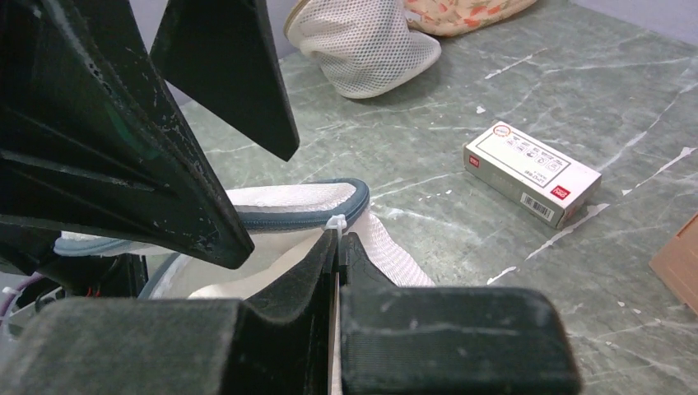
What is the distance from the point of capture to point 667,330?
26.2cm

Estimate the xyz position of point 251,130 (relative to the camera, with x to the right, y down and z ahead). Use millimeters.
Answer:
(-51, -32, 173)

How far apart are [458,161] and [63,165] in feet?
1.196

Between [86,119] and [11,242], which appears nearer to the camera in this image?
[86,119]

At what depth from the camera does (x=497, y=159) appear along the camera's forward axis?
34.7 centimetres

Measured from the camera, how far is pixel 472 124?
431mm

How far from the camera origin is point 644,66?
1.434ft

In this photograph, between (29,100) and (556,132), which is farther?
(556,132)

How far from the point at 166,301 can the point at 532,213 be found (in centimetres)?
35.6

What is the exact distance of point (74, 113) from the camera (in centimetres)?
8.6

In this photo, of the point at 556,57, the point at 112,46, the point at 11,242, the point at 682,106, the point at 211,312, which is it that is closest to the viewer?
the point at 211,312

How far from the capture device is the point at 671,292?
0.277 metres

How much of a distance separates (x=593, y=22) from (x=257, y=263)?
591 mm

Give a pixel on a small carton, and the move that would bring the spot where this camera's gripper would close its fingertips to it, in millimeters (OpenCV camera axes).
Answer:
[530,172], offset (169, -41, 182)

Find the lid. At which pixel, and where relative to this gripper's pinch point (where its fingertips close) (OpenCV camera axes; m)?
(283, 202), offset (-0.025, -0.016, 0.005)

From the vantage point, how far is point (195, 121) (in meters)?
0.553

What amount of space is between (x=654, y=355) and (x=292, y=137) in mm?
296

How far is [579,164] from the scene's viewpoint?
326 millimetres

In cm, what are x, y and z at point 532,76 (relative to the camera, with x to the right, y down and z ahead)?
(23.3, -15.7, 46.5)
